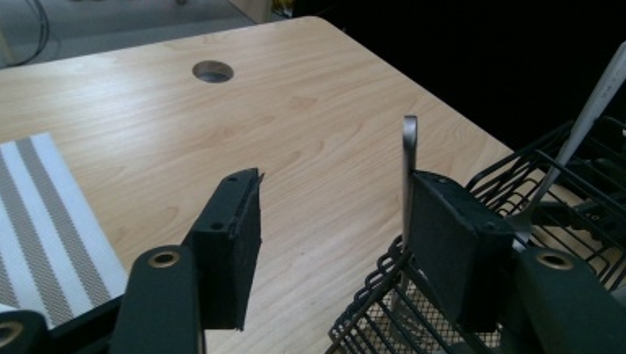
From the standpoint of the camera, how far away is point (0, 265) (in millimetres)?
229

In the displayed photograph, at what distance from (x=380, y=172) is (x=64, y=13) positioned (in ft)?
6.50

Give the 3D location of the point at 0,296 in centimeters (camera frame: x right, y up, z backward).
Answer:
(-19.7, -7.5, -21.7)

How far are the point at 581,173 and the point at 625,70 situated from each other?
191 mm

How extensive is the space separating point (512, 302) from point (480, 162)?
0.38 metres

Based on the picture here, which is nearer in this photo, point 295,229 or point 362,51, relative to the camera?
point 295,229

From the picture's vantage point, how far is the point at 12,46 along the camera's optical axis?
1.43 meters

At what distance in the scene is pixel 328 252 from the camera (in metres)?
0.29

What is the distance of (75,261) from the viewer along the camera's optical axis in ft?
0.79

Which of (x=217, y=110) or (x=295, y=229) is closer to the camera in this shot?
(x=295, y=229)

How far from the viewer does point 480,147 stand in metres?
0.43

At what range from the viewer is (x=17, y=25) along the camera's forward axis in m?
1.53

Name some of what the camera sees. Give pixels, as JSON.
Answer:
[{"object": "metal utensil handle", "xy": [411, 168]}, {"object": "black wire basket", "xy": [579, 185]}]

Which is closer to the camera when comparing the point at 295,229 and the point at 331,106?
the point at 295,229

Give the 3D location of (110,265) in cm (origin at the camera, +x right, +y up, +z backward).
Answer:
(-14.3, -6.2, -24.4)

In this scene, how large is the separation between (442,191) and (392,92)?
0.41 metres

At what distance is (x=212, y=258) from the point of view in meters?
0.07

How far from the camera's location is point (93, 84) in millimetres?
369
